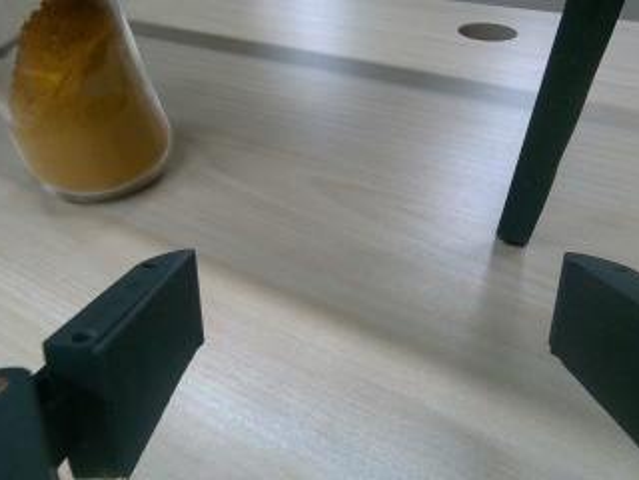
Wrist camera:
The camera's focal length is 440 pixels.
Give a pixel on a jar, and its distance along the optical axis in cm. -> x=82, y=99, 18.5 cm
